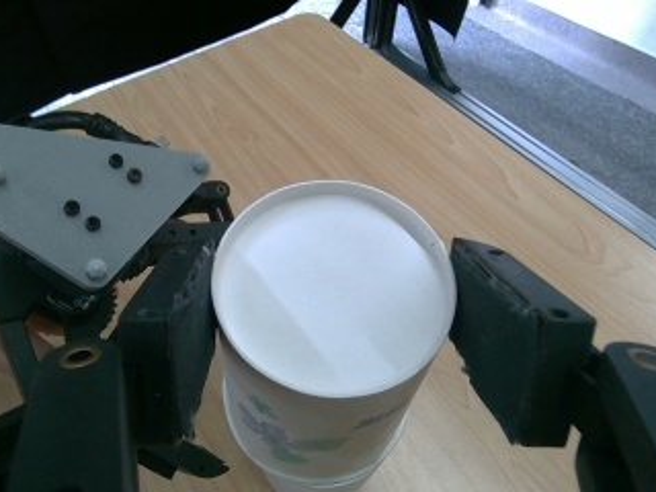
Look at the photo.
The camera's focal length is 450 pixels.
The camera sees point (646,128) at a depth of 137 centimeters.
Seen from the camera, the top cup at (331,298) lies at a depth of 9 centimeters.
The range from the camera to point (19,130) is 11 centimeters.
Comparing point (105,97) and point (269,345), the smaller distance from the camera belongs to point (269,345).
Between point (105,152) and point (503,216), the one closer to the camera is point (105,152).
